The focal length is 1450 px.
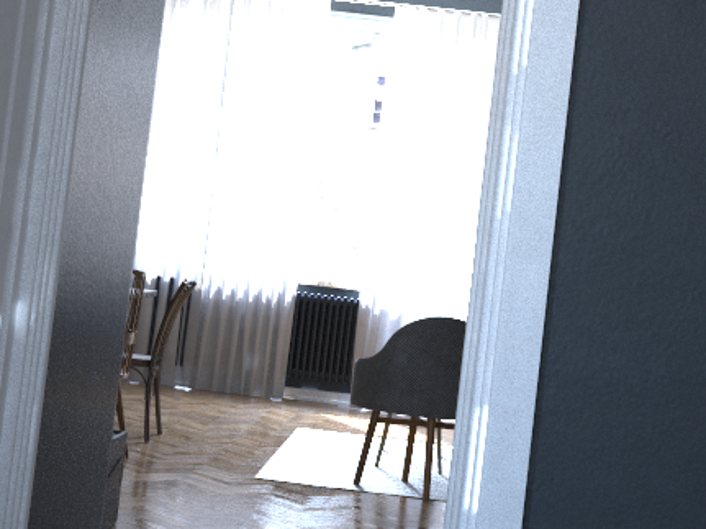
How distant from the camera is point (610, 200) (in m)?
2.41

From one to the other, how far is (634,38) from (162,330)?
5.15 meters

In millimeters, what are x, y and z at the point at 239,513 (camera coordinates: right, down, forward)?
(-432, 954, 5642)

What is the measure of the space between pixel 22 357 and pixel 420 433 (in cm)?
573

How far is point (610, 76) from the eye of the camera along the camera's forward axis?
7.90ft

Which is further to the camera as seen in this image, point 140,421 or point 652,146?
point 140,421

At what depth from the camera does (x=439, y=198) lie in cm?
987

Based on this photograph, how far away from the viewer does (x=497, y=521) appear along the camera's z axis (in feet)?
7.84

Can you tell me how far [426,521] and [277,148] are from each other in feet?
14.8

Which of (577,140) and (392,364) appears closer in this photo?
(577,140)

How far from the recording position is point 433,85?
9.87 meters

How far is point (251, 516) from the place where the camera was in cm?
560

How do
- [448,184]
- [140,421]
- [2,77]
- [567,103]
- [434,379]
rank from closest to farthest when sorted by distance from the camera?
1. [567,103]
2. [2,77]
3. [434,379]
4. [140,421]
5. [448,184]

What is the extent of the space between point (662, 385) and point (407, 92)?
7.65m

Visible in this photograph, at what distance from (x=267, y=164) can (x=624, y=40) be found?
7.63 m

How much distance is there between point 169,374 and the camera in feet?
32.8

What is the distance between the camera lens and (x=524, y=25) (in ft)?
7.88

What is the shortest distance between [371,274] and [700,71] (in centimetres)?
755

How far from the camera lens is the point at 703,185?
2.40 metres

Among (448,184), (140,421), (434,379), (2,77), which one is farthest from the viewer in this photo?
(448,184)

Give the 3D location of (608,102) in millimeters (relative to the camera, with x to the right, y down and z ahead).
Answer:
(428, -271, 2408)

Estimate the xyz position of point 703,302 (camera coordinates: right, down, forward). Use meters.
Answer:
(0.58, 0.06, 2.40)
